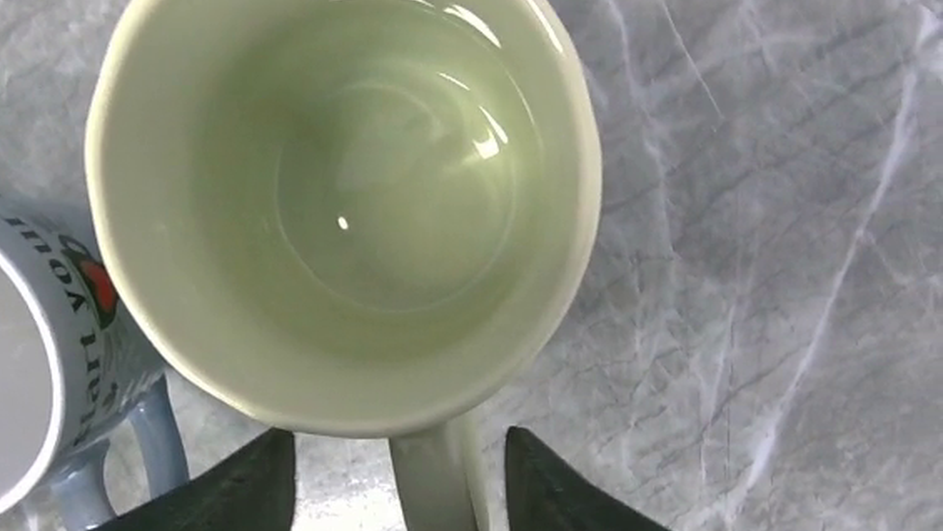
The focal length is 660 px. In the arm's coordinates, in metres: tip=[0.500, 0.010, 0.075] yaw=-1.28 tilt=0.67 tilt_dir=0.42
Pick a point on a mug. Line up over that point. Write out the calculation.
Mug: pixel (344, 157)
Going straight down, the gripper lands at: (397, 443)
Gap right in the picture ≈ -0.023 m
Gap up in the picture ≈ 0.067 m
Picture right, in the arm's axes = (cos(yaw), sin(yaw)) = (cos(-1.28), sin(-1.28)) = (0.287, -0.958)
Picture up, in the arm's axes = (-sin(yaw), cos(yaw)) = (0.958, 0.287)
Move = gap right * picture right + gap up * picture up = -0.023 * (0.287, -0.958) + 0.067 * (0.958, 0.287) = (0.058, 0.041) m
New position = tip + move = (0.500, 0.010) + (0.058, 0.041) = (0.558, 0.051) m
Distance to move = sqrt(0.058^2 + 0.041^2) = 0.071 m
Lined up before the move (within 0.02 m)? 0.071 >= 0.02, so no
